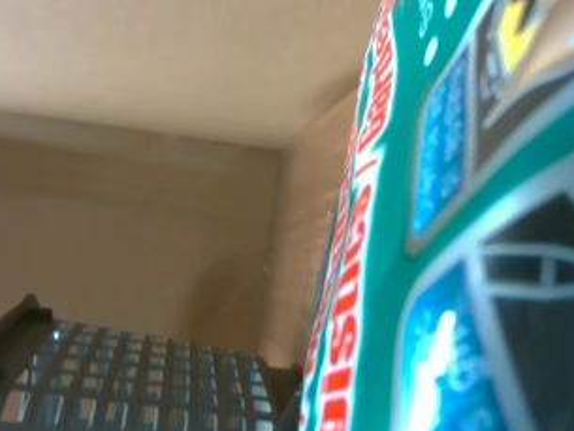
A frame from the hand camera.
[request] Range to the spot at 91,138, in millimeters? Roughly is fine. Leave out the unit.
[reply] 925
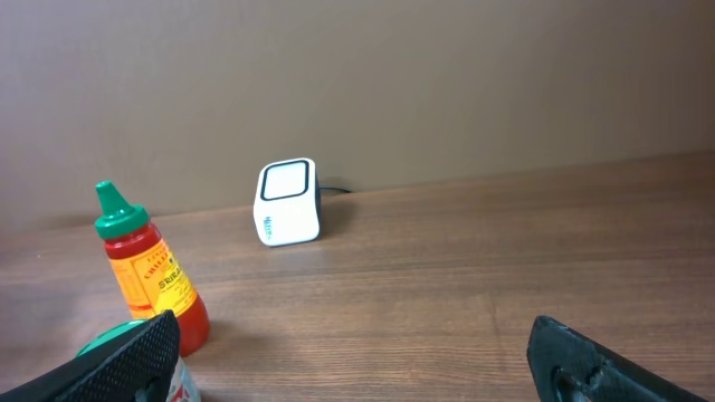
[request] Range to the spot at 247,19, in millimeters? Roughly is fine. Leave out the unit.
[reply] 540
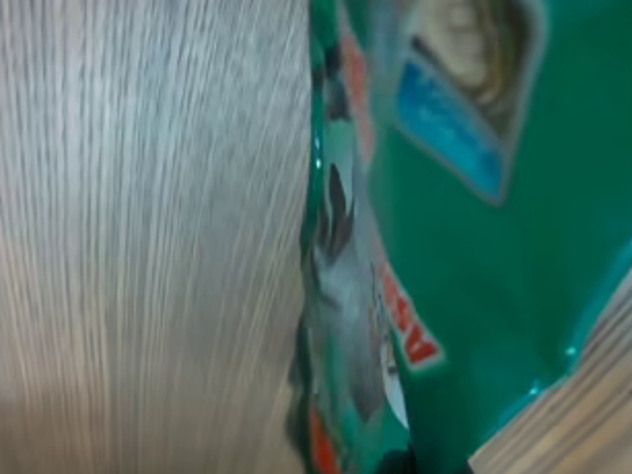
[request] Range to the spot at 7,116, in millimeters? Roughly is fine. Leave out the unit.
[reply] 230
